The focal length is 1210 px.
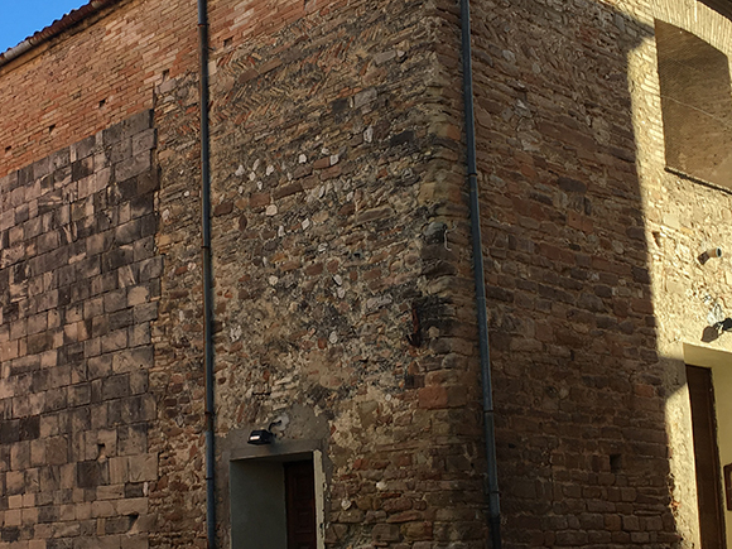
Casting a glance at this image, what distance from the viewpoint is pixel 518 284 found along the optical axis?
34.4 ft

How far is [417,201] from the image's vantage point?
32.8ft

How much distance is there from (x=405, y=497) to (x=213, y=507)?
89.8 inches

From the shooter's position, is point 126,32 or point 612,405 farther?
point 126,32

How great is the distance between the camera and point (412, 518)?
9.61m

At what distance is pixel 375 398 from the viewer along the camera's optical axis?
395 inches

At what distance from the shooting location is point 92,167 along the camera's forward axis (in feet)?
43.5

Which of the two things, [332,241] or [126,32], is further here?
[126,32]

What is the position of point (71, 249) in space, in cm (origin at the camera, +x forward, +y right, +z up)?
(1332, -328, 29)

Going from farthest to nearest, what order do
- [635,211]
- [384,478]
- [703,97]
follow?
[703,97] → [635,211] → [384,478]

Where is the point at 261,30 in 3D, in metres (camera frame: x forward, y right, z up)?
(11.65, -1.00, 2.31)

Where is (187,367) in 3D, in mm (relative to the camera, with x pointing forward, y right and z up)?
(11671, -1737, -906)

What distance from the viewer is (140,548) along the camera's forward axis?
38.6 ft

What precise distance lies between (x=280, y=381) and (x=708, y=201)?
5201 mm

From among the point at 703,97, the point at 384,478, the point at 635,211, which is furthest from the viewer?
the point at 703,97

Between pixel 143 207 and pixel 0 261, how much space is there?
9.04ft

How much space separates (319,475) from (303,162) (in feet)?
9.19

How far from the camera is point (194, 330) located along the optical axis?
11.7 m

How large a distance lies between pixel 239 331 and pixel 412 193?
2.27 metres

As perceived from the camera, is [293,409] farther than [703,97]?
No

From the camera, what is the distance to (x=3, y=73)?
48.7 ft

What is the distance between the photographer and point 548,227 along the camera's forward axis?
431 inches

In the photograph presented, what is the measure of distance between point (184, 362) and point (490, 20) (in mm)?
4251
